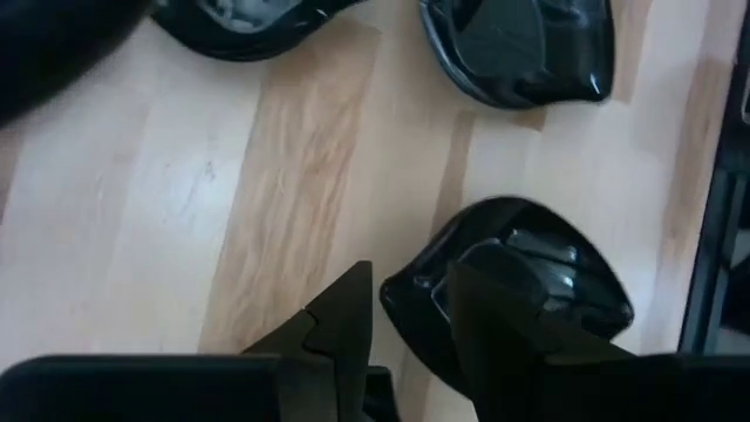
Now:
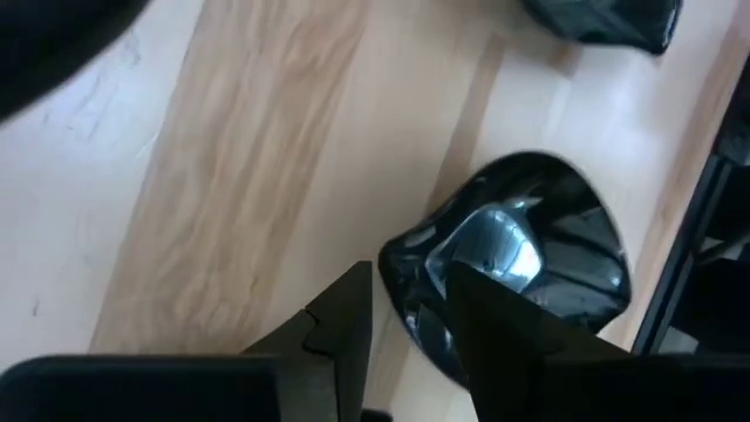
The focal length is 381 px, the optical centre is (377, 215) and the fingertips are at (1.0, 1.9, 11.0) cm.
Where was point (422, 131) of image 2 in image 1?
[414, 190]
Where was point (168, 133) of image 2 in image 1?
[233, 222]
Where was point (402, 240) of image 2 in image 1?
[403, 277]
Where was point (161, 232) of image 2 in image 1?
[233, 288]
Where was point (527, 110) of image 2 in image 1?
[505, 162]
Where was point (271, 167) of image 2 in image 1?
[302, 235]
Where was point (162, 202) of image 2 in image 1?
[232, 268]
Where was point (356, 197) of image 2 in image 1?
[368, 248]
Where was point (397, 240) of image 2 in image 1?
[398, 277]
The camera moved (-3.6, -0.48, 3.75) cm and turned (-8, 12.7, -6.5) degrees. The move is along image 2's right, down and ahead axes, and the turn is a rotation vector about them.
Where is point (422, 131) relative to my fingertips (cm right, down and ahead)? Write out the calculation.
In image 1: (414, 190)
Lens distortion: small
Without the rotation = (414, 190) rotated by (8, -12.7, 6.5) degrees = (335, 135)
Disparity in x = 335 − 422 = -87 px
Pixels from centre = 335 − 377 = -42 px
Depth = (focal length × move right − pixels from centre × move ahead) / disparity = (381 × (-3.6) − (-42) × 3.75) / (-87) = (-1371.6 − (-157.5)) / (-87) = -1214.1 / (-87) = 14.0 cm
Right of the camera = (x − centre x) × depth / focal length = (422 − 377) × 14.0 / 381 = 1.7 cm
Down from the camera = (y − centre y) × depth / focal length = (131 − 215) × 14.0 / 381 = -3.1 cm
Offset = (right, down, depth) − fingertips = (1.7, -3.1, 14.0) − (1.0, 1.9, 11.0) = (0.7, -5.0, 3.0) cm
Between the fingers? no
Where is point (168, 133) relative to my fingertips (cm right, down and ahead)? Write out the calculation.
In image 1: (233, 222)
Lens distortion: small
Without the rotation = (233, 222) rotated by (8, -12.7, 6.5) degrees = (127, 142)
Disparity in x = 127 − 168 = -41 px
Pixels from centre = 127 − 377 = -250 px
Depth = (focal length × move right − pixels from centre × move ahead) / disparity = (381 × (-3.6) − (-250) × 3.75) / (-41) = (-1371.6 − (-937.5)) / (-41) = -434.1 / (-41) = 10.6 cm
Right of the camera = (x − centre x) × depth / focal length = (168 − 377) × 10.6 / 381 = -5.8 cm
Down from the camera = (y − centre y) × depth / focal length = (133 − 215) × 10.6 / 381 = -2.3 cm
Offset = (right, down, depth) − fingertips = (-5.8, -2.3, 10.6) − (1.0, 1.9, 11.0) = (-6.8, -4.2, -0.4) cm
Between the fingers? no
